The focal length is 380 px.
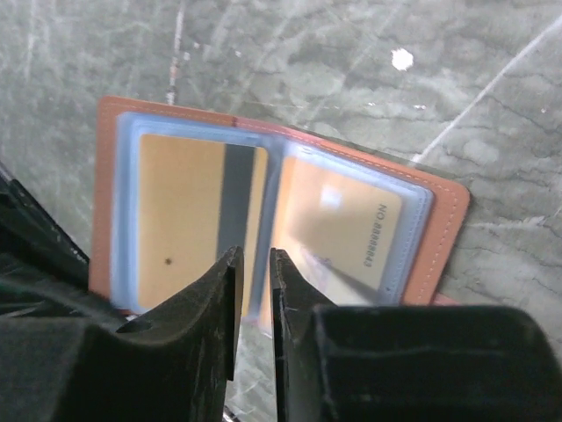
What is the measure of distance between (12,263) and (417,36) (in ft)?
0.60

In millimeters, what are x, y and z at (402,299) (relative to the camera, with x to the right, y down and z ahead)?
(45, 33, 143)

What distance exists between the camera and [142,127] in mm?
154

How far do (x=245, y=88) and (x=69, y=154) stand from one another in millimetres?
202

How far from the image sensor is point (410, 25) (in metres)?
0.12

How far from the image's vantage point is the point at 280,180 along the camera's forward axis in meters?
0.16

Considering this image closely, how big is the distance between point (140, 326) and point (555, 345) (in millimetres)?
124

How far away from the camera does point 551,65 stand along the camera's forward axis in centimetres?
10.5

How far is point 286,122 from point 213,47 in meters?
0.06

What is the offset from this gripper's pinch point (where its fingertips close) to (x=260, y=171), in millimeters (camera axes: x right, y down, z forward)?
(1, -34, 12)

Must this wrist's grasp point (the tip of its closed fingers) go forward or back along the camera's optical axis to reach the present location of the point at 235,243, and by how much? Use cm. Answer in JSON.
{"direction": "forward", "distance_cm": 2.4}

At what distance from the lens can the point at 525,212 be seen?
11.7 centimetres

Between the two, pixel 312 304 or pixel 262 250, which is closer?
pixel 312 304

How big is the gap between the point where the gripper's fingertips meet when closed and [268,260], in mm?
28

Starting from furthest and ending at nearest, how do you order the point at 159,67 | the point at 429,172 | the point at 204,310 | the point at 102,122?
the point at 159,67
the point at 102,122
the point at 429,172
the point at 204,310

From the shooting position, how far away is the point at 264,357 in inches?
8.21

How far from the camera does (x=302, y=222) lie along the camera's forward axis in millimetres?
161

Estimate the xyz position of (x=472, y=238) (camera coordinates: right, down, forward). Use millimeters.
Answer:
(64, 9, 128)

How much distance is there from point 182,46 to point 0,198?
11.5cm

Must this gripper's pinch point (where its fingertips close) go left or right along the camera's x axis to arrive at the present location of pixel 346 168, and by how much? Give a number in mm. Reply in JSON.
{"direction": "right", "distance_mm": 34}

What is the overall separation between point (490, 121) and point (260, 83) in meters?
0.09

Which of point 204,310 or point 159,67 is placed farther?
point 159,67

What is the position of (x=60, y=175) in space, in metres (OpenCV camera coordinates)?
(-0.192, -0.031, 0.324)

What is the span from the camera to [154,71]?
0.21 m

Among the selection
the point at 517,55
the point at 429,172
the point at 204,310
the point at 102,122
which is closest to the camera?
the point at 204,310

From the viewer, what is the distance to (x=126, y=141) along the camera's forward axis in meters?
0.15

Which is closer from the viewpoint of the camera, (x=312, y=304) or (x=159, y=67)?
(x=312, y=304)
